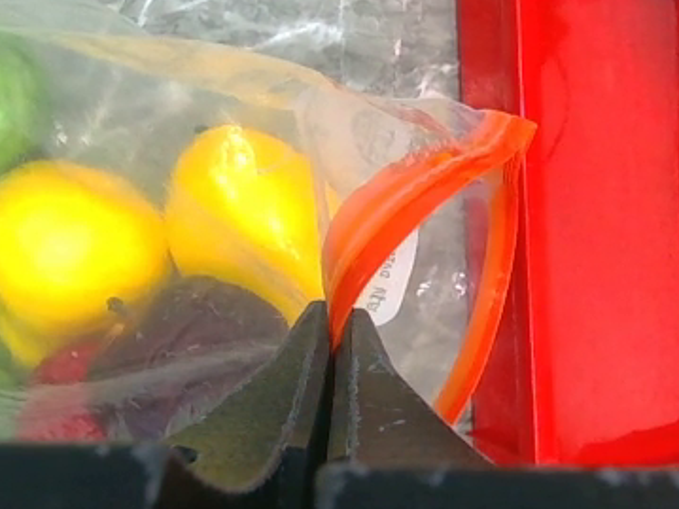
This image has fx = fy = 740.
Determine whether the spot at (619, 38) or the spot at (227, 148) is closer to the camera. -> The spot at (227, 148).
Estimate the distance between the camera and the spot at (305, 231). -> 0.262 m.
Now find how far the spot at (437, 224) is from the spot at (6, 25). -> 0.231 m.
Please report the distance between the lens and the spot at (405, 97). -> 0.397 m.
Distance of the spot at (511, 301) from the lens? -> 0.365 m.
